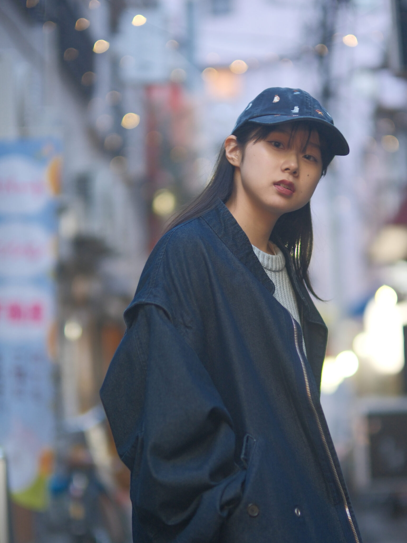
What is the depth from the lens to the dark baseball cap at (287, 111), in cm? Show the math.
Edge pixels: (234, 126), (349, 150)
Actual span across the line of sight ≈ 20.8 cm
Span in the image = sqrt((349 - 234)^2 + (150 - 126)^2) = 117 px
Focal length ≈ 1400 px
Distance from the camera = focal length * actual span / span in the image = 1400 * 20.8 / 117 = 248.9 cm
